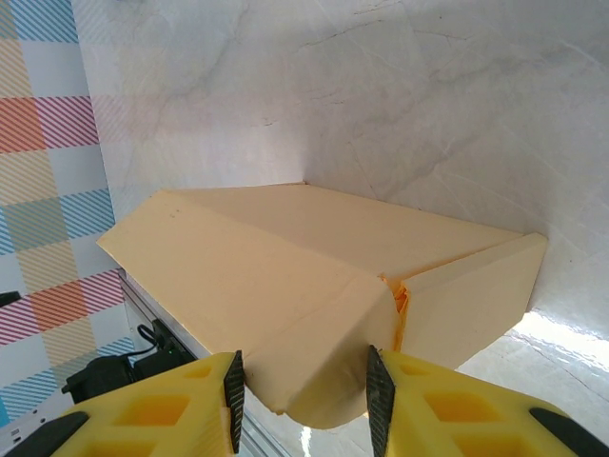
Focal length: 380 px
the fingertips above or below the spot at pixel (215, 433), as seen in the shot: above
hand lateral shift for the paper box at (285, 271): left: 6 millimetres
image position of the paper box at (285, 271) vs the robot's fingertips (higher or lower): higher
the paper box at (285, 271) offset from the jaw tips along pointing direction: 34 millimetres
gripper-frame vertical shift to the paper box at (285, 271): up: 7 millimetres
